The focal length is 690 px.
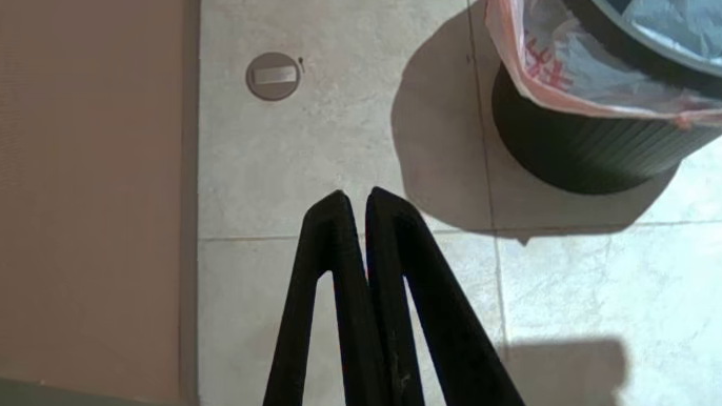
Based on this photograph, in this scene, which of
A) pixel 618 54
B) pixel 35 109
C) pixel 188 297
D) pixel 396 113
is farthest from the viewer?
pixel 396 113

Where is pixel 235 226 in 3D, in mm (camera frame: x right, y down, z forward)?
(-135, 25, 701)

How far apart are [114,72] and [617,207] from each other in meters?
0.507

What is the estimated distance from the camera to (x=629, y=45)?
455mm

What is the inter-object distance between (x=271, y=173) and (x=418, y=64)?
20.5cm

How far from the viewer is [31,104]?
1.009ft

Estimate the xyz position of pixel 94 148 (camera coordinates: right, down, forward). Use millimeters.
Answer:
(-164, -33, 403)

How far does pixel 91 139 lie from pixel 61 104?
47mm

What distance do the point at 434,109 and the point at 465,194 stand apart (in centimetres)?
10.2

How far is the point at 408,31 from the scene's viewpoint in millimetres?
787

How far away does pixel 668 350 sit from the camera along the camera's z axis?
670mm

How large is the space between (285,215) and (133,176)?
238mm

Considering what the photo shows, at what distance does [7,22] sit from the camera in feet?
0.956

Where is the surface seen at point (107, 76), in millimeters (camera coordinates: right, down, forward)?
(-168, -83, 436)

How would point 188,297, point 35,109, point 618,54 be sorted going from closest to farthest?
1. point 35,109
2. point 618,54
3. point 188,297

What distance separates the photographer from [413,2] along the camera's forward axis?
801mm

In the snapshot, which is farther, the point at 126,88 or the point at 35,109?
the point at 126,88

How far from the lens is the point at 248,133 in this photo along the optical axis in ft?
2.415

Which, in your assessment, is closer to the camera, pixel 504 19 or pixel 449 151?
pixel 504 19

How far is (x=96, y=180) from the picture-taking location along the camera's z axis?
40.5cm

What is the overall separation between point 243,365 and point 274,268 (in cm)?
10.3

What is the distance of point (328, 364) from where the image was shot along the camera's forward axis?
27.47 inches

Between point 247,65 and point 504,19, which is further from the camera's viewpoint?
point 247,65
